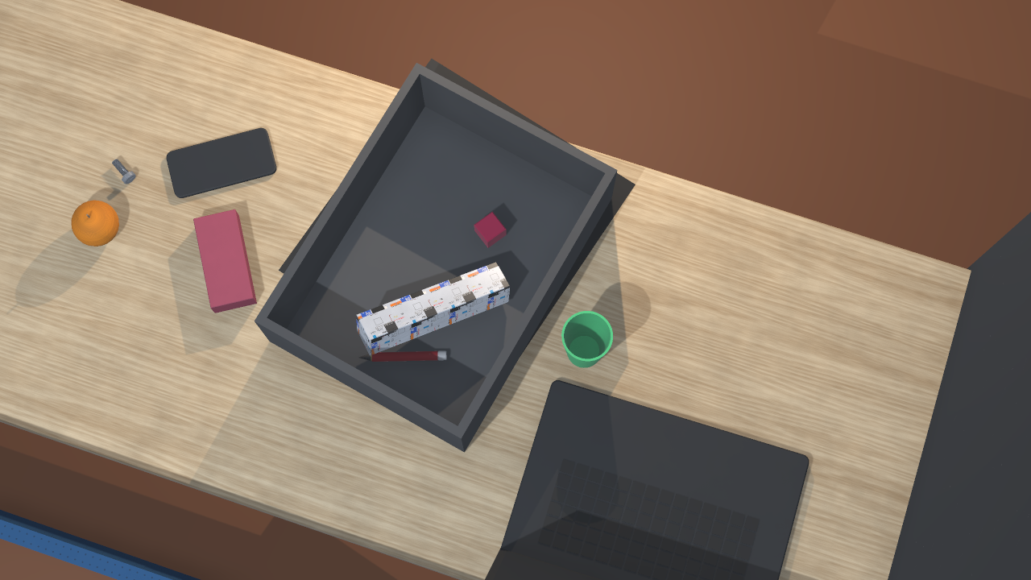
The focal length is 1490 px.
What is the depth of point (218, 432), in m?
1.95
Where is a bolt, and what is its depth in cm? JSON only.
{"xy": [126, 174], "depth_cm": 202.0}
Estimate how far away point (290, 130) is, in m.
2.06
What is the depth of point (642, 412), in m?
1.95
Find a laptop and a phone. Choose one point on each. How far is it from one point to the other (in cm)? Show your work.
Laptop: pixel (646, 497), depth: about 191.8 cm
Phone: pixel (221, 163), depth: about 203.5 cm
Offset in the image plane: about 72.1 cm
Depth offset = 203.5 - 191.8 = 11.7 cm
Distance = sqrt(offset in the image plane^2 + depth offset^2) = sqrt(72.1^2 + 11.7^2) = 73.0 cm
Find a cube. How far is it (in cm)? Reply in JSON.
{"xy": [490, 229], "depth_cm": 198.5}
